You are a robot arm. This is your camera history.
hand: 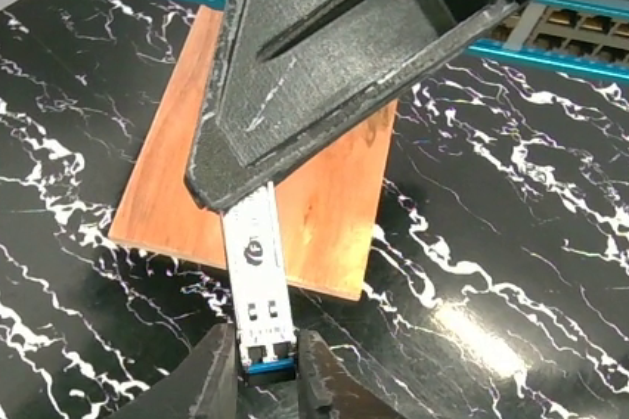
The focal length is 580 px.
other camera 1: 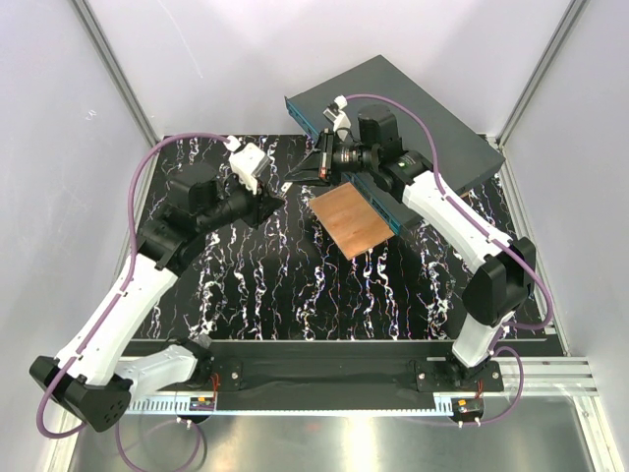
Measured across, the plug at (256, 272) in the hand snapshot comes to 0.013 m.
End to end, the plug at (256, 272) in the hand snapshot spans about 0.043 m.
